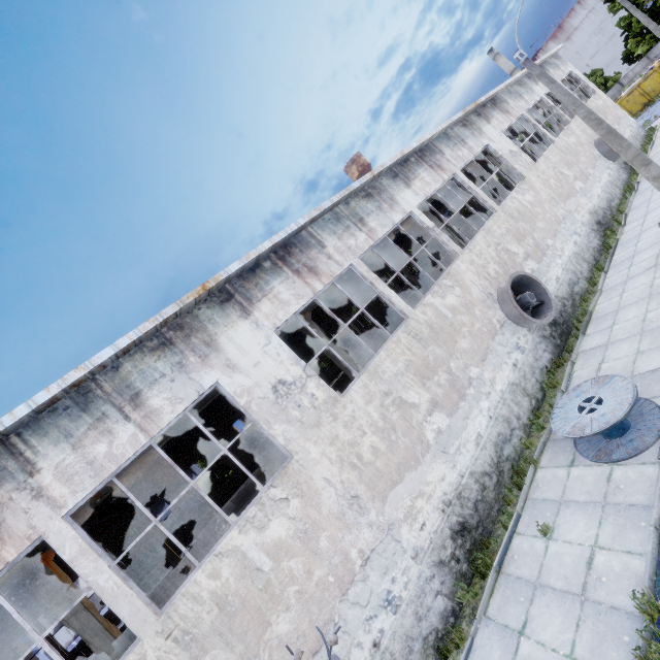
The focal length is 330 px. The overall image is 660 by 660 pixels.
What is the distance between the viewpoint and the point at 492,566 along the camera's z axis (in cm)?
804

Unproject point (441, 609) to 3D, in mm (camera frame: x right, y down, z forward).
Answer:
(2620, 6556, 7727)

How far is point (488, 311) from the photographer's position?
12203 mm

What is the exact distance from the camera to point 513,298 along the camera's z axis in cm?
1196

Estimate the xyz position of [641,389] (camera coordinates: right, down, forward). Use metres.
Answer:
(8.08, 1.54, 8.55)

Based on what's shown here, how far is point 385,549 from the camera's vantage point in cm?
784

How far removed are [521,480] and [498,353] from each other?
4208 millimetres

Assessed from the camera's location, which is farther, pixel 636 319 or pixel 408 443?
pixel 636 319

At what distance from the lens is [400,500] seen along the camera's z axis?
8.41 m

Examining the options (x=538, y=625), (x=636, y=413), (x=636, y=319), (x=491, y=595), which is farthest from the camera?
(x=636, y=319)

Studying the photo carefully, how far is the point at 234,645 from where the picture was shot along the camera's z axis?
6.30 m

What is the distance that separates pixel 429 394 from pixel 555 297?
8260 millimetres

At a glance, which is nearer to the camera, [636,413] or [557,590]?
[557,590]

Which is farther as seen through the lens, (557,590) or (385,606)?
(385,606)

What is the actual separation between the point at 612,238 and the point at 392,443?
52.7ft

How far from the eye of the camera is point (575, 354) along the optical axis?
38.7 feet

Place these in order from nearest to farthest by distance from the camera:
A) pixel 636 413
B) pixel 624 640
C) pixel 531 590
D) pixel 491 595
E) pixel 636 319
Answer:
pixel 624 640, pixel 531 590, pixel 491 595, pixel 636 413, pixel 636 319

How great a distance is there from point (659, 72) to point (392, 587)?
51.3m

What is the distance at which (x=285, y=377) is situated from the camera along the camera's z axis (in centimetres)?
870

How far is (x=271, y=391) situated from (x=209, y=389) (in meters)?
1.51

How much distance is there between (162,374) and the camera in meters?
7.76

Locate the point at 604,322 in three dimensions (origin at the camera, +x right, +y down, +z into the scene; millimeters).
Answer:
(10020, -282, 12031)

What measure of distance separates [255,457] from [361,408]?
18312 mm
